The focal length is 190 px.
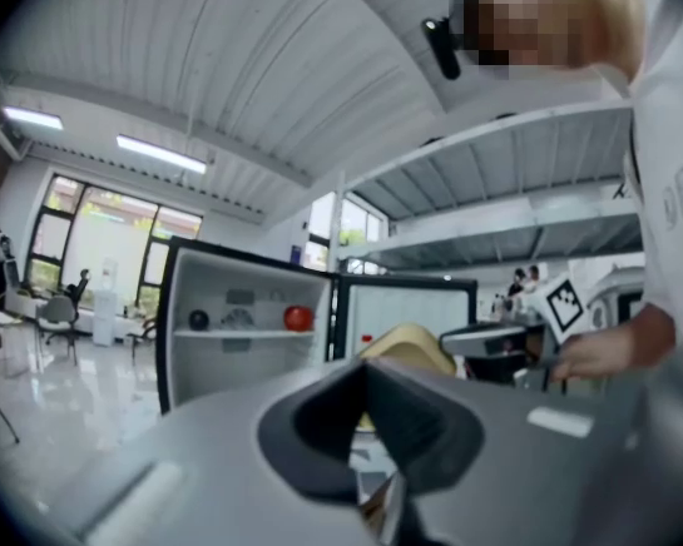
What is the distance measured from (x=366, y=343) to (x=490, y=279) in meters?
4.421

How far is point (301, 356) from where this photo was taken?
576 mm

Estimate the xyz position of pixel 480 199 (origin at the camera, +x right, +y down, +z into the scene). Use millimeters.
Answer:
(902, -478, 992)

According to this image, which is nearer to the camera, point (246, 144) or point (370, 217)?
point (246, 144)

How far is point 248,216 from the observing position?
12.262ft

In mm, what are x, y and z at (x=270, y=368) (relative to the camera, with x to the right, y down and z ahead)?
(-248, 329, 601)

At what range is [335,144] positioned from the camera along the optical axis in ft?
6.313

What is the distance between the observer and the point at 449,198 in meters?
1.056

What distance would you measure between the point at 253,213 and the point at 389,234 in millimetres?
3385

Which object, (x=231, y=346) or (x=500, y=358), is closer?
(x=500, y=358)

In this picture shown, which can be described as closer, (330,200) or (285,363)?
(285,363)

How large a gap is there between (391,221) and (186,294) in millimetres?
1419

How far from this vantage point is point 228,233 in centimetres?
350.0

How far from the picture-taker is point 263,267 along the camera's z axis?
418 millimetres

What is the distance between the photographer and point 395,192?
3.595ft

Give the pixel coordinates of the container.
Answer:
(404,350)

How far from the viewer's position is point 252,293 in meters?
0.591

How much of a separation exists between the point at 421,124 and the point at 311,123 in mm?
1113
